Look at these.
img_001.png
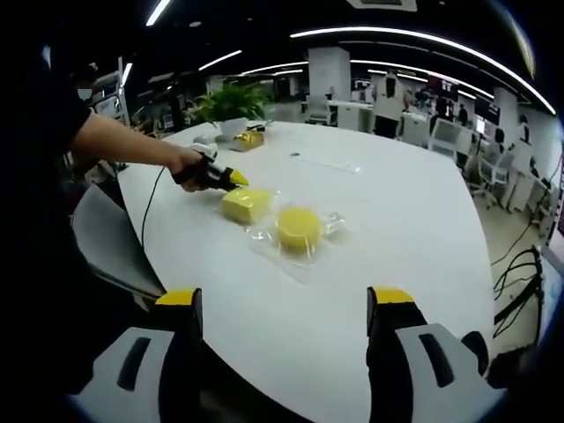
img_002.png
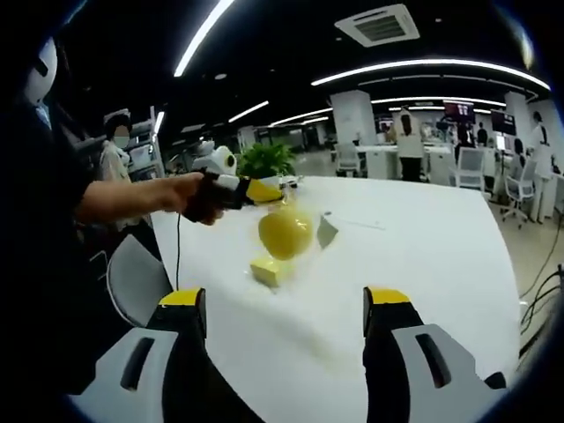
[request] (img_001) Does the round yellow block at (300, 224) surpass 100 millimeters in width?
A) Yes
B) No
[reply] B) No
